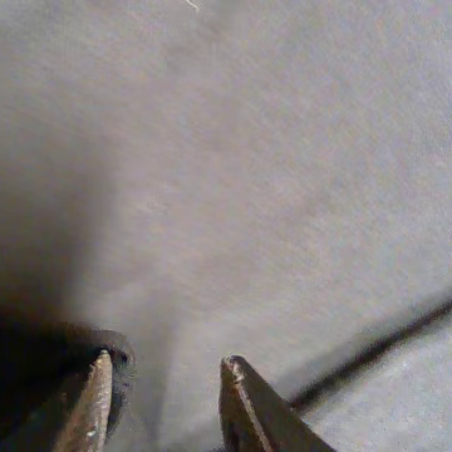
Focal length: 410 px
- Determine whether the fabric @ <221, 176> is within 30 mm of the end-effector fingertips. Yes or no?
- No.
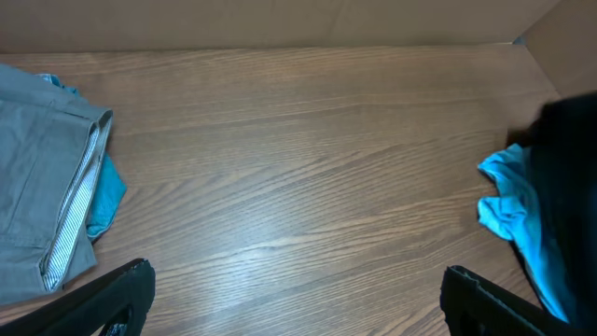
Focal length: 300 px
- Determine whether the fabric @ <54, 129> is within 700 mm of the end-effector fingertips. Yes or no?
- Yes.
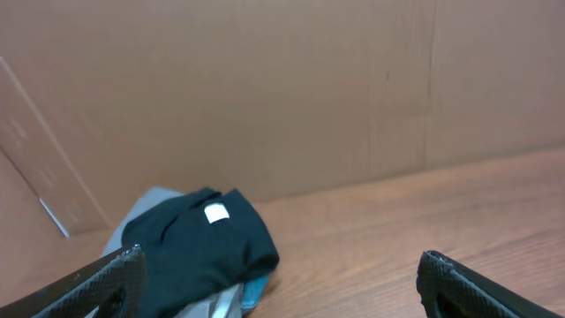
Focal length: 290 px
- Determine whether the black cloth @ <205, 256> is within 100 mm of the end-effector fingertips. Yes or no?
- No.
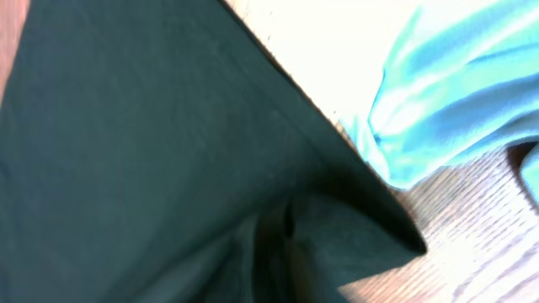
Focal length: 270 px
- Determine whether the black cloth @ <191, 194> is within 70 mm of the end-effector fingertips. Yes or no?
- No.
